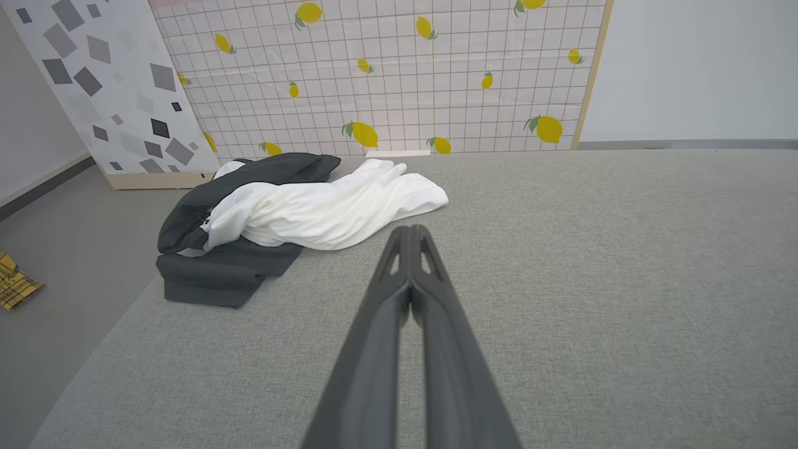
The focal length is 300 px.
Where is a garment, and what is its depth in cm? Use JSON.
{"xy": [317, 216], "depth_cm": 30.1}
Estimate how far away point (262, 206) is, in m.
0.30
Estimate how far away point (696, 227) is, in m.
0.30
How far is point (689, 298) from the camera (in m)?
0.24
